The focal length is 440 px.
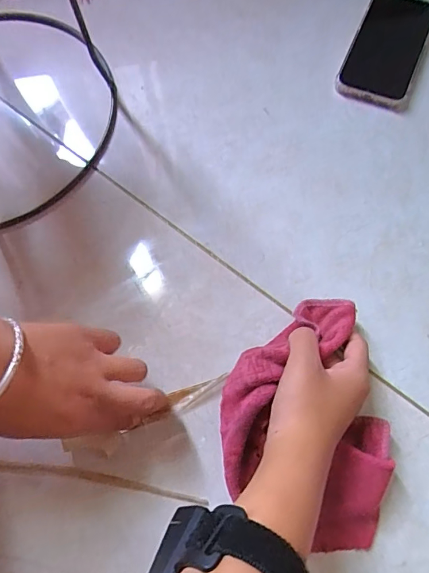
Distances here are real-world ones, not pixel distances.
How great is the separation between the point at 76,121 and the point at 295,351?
1.767 ft

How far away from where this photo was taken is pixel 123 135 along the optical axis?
456 millimetres

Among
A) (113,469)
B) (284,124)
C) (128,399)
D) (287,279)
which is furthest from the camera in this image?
(284,124)

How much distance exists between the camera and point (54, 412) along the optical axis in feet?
0.857

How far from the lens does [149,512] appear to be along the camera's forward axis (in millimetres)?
333

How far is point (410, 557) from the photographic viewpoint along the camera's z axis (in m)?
0.313

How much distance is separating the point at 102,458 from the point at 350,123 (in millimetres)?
385

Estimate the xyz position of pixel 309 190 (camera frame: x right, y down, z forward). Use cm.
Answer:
(9.1, -9.2, 41.5)

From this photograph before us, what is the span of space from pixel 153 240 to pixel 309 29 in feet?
0.979

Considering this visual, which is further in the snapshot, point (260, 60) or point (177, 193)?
point (260, 60)

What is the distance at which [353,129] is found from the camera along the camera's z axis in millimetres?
432

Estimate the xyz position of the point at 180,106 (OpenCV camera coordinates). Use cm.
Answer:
(-3.6, -19.0, 46.2)

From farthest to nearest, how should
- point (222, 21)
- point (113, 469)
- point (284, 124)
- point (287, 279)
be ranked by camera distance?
point (222, 21)
point (284, 124)
point (287, 279)
point (113, 469)

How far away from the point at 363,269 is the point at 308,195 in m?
0.088

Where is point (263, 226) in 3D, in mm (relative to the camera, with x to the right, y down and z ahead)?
(46, -56, 408)

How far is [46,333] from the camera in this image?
10.68 inches

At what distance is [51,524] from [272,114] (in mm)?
419

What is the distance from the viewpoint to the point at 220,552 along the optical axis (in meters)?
0.206

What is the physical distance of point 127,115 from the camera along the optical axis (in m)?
0.459

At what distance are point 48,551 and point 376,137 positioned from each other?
0.459 meters

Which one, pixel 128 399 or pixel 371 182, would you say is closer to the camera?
pixel 128 399

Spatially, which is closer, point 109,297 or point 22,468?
point 22,468

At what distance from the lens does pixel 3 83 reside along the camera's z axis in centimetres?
49.4
